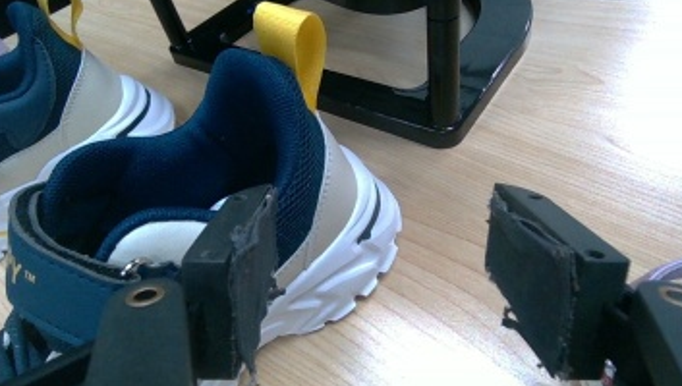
How much distance separates the camera from the spot at pixel column 507, row 371? (in cm)
16.1 centimeters
Q: distance between the spot at pixel column 329, row 246 and the spot at pixel column 528, row 24? (in cm)
23.3 centimeters
Compute the norm of the vector from the spot at pixel column 491, row 35 to the spot at pixel column 507, row 371. (in cm)
22.4 centimeters
How much more depth does the spot at pixel column 491, row 35 have than the spot at pixel column 329, row 246? (in cm)
12.4 centimeters
